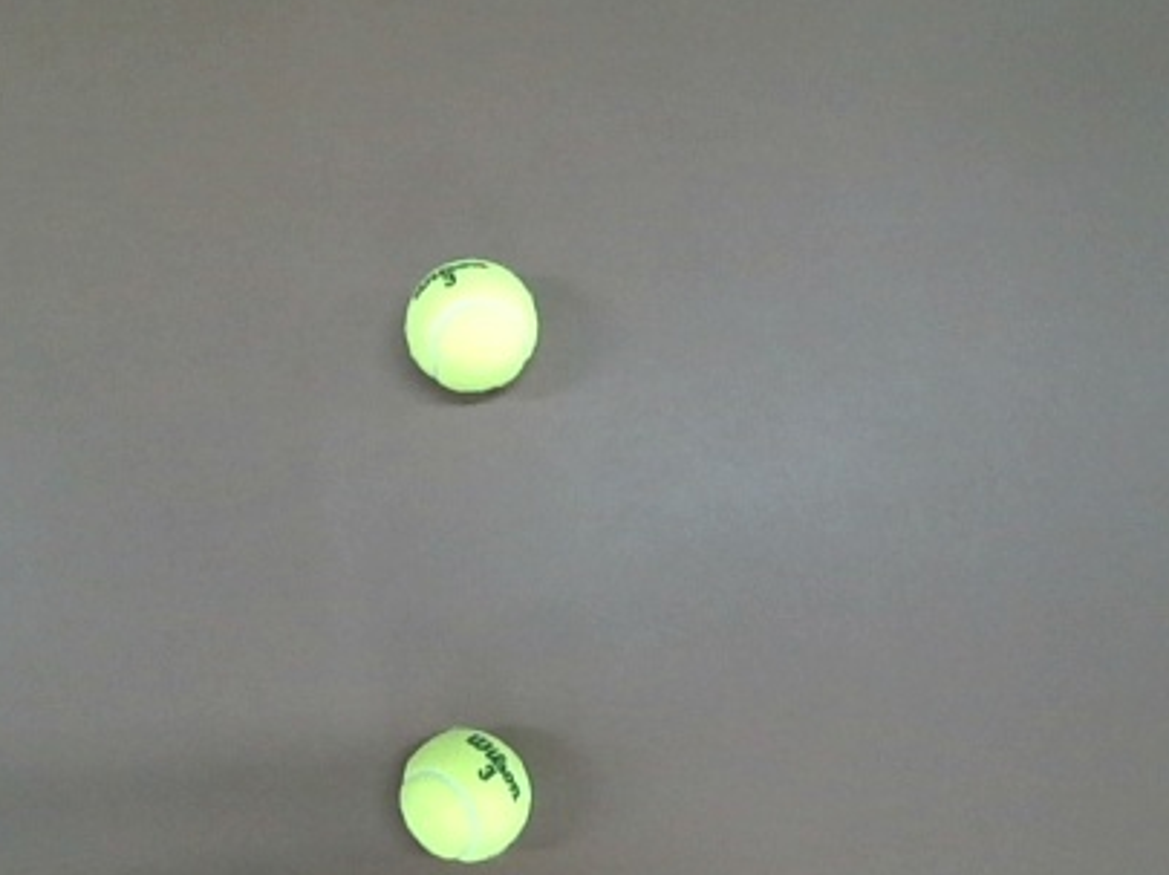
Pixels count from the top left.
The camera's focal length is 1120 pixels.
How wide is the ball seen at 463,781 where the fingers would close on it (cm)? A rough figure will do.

6 cm

